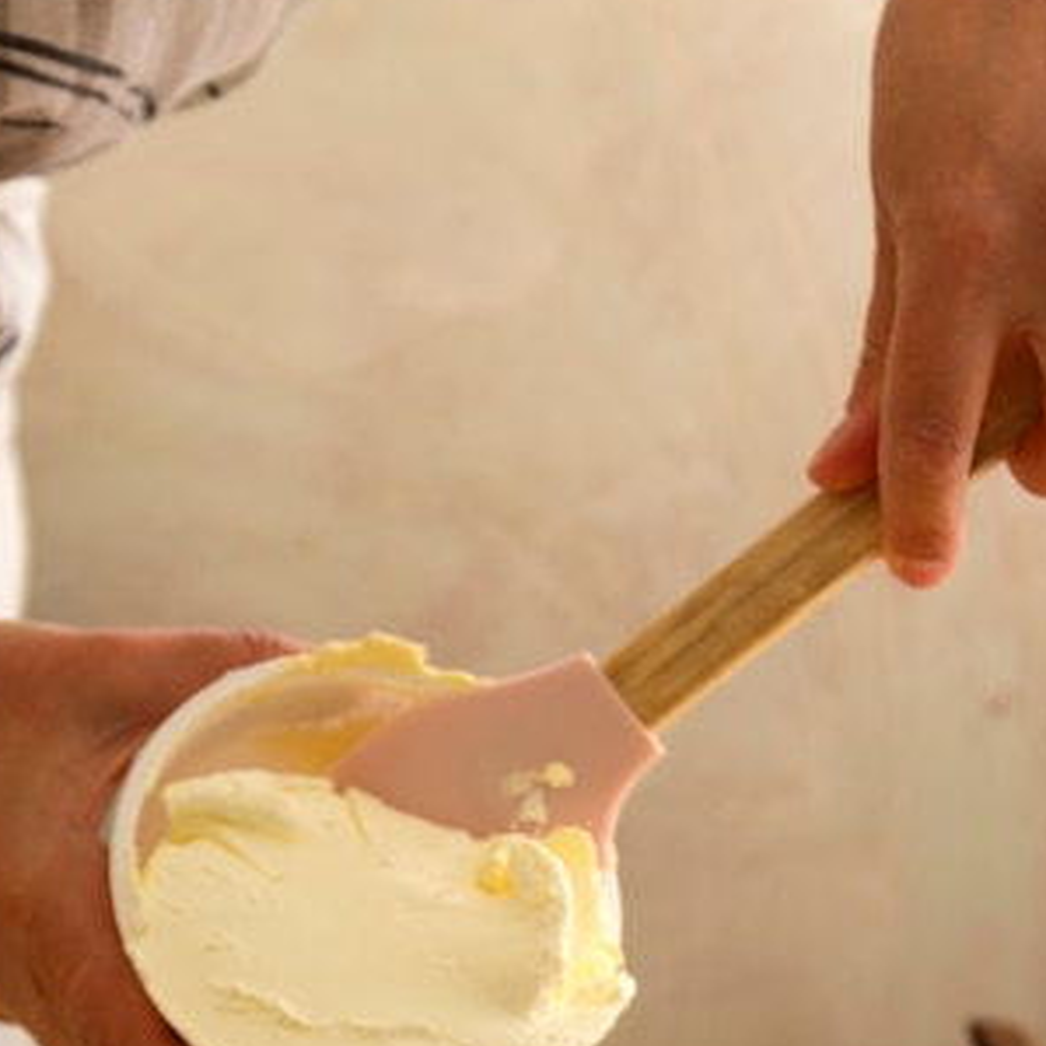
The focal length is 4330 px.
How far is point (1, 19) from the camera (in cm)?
94.0
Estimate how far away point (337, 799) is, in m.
0.849
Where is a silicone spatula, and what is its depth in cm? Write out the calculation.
Location: (634, 687)
Opposite edges: (397, 806), (1033, 421)
Size in pixels = √((1033 - 397)² + (806 - 421)²) = 743 px
Physical size ≈ 14.7 cm
Depth = focal length × physical size / size in pixels = 4330 × 14.7 / 743 = 85.7 cm
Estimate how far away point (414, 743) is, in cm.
84.9
